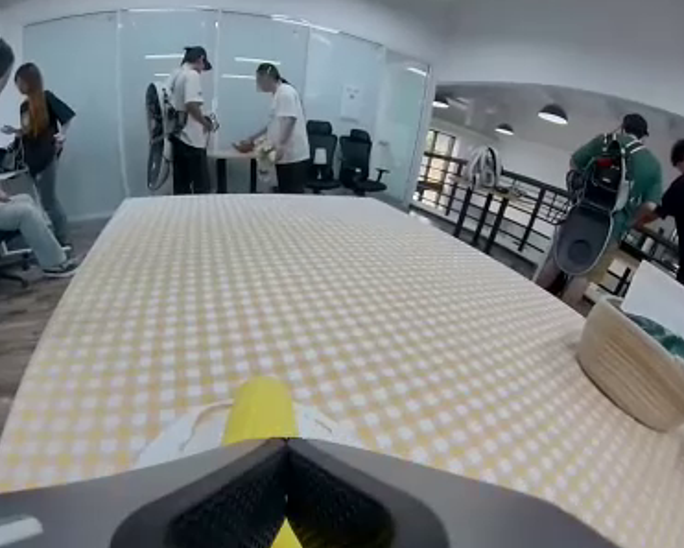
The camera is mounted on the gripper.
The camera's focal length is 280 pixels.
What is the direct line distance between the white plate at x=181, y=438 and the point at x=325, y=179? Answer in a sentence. I'd say 12.1 ft.
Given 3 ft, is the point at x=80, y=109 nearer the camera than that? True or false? False
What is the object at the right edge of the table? It is a light tan basket.
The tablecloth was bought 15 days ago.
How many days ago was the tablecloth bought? The tablecloth was bought 15 days ago.
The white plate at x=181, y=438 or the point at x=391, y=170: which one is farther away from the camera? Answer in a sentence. The point at x=391, y=170 is deeper.
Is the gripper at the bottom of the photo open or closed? Mostly closed
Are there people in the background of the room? Yes, several people are standing in the background.
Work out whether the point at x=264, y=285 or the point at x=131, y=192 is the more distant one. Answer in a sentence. The point at x=131, y=192 sits farther back.
